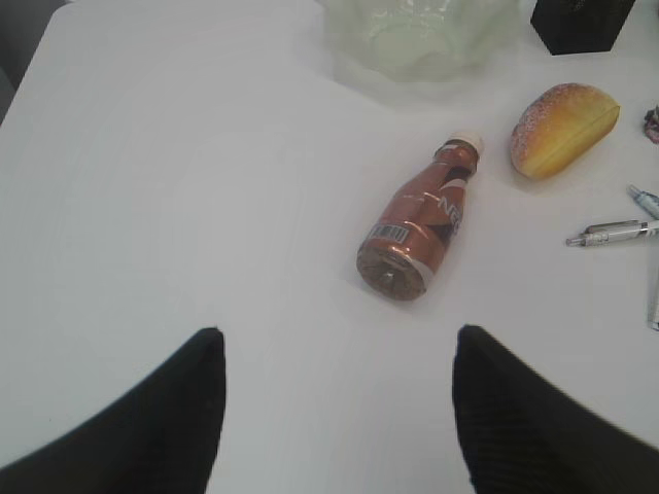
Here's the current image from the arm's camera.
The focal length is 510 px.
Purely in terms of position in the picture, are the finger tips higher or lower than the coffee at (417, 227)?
Lower.
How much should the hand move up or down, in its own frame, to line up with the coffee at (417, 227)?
Down 5.6 cm.
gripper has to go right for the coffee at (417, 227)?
Yes.
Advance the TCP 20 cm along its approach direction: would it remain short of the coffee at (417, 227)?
Yes.
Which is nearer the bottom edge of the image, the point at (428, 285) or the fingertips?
The fingertips.
